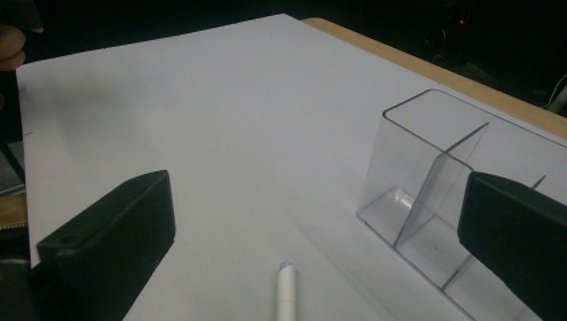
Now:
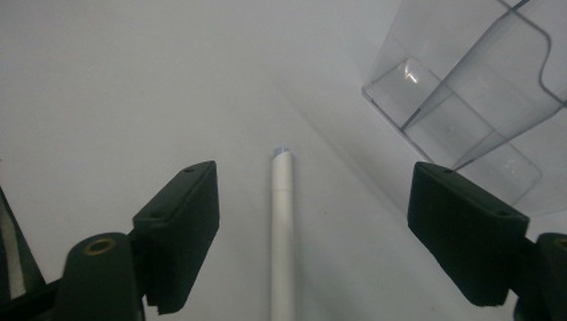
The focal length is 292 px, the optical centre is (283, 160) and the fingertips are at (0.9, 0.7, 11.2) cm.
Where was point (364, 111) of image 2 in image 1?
[359, 231]
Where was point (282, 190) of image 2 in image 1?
[286, 301]
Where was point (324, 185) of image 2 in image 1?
[326, 298]
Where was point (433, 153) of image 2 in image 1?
[426, 268]
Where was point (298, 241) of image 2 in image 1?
out of view
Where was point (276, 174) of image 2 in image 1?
[281, 286]
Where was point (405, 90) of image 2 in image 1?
[393, 213]
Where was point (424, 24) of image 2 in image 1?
[397, 162]
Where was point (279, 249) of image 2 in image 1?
out of view
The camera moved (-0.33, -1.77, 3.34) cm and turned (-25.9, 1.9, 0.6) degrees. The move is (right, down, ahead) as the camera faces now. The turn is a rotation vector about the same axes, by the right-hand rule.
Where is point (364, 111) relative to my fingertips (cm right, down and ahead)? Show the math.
Same point in image 1: (359, 231)
Lens distortion: small
Corrected for the turn = (359, 231) rotated by (25.9, -1.9, -0.6) degrees = (348, 96)
Parallax in x = 348 − 364 = -16 px
Pixels from centre = 348 − 283 = 65 px
Depth = (focal length × move right − pixels from centre × move ahead) / parallax = (292 × (-0.33) − 65 × 3.34) / (-16) = (-96.36 − 217.1) / (-16) = -313.46 / (-16) = 19.6 cm
Right of the camera = (x − centre x) × depth / focal length = (364 − 283) × 19.6 / 292 = 5.4 cm
Down from the camera = (y − centre y) × depth / focal length = (111 − 160) × 19.6 / 292 = -3.3 cm
From the fingertips = (right, down, depth) − fingertips = (5.4, -3.3, 19.6) − (0.9, 0.7, 11.2) = (4.5, -4.0, 8.4) cm
Between the fingers? no
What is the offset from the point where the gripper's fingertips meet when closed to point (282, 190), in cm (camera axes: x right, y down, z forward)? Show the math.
Same point in image 1: (286, 301)
Lens distortion: small
Corrected for the turn = (286, 301) rotated by (25.9, -1.9, -0.6) degrees = (277, 159)
Parallax in y = 159 − 190 = -31 px
Pixels from centre = 159 − 160 = -1 px
Depth = (focal length × move down − pixels from centre × move ahead) / parallax = (292 × (-1.77) − (-1) × 3.34) / (-31) = (-516.84 − (-3.34)) / (-31) = -513.5 / (-31) = 16.6 cm
Right of the camera = (x − centre x) × depth / focal length = (282 − 283) × 16.6 / 292 = -0.1 cm
Down from the camera = (y − centre y) × depth / focal length = (190 − 160) × 16.6 / 292 = 1.7 cm
From the fingertips = (right, down, depth) − fingertips = (-0.1, 1.7, 16.6) − (0.9, 0.7, 11.2) = (-1.0, 1.0, 5.4) cm
Between the fingers? no
